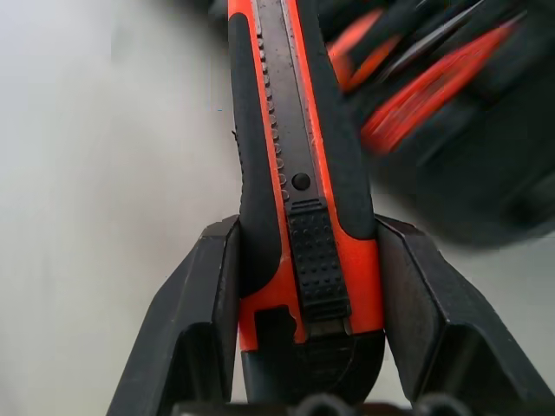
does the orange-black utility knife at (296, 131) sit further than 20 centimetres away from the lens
Nope.

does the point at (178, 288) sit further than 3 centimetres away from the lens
Yep.

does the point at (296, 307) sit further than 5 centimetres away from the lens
Yep.

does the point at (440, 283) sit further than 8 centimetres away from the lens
Nope.

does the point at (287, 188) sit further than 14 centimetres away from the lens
Nope.

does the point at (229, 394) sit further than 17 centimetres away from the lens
Nope.

